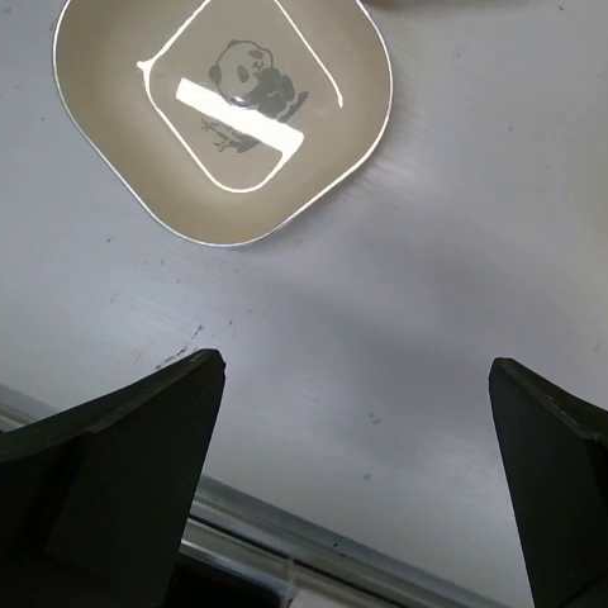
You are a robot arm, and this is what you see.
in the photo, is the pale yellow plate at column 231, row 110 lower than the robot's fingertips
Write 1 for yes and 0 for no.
0
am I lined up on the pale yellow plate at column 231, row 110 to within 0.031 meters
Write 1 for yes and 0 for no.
0
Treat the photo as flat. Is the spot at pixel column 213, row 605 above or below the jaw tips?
below
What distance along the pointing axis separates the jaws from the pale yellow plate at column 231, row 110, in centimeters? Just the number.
17.4
